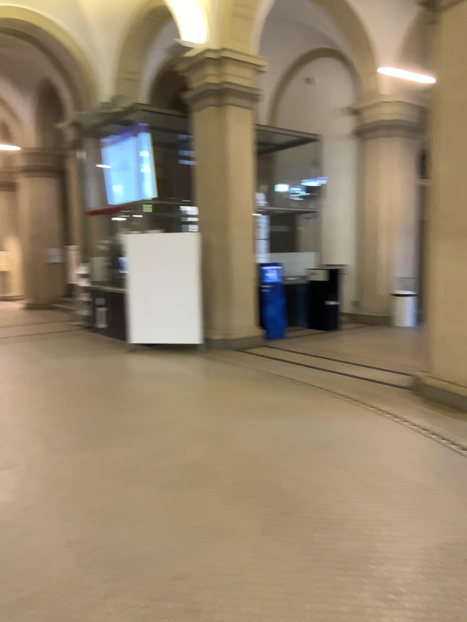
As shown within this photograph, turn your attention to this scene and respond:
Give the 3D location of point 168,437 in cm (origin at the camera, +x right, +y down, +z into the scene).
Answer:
(-55, 113, 443)

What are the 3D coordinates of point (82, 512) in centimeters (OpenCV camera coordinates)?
(-92, 128, 321)

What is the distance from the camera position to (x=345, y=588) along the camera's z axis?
8.04 feet

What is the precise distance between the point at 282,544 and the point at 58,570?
1.16 meters

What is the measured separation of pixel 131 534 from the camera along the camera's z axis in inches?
116

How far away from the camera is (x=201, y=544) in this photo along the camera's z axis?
2832 millimetres

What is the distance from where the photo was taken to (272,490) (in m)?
3.45

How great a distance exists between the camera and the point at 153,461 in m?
3.95

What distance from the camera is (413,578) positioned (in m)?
2.51

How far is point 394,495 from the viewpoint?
11.0 feet

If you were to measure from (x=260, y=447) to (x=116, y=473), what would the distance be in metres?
1.15

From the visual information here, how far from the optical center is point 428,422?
466 cm

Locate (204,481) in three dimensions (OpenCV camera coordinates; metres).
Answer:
(-0.20, 1.23, 3.61)

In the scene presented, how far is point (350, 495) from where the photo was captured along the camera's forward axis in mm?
3354
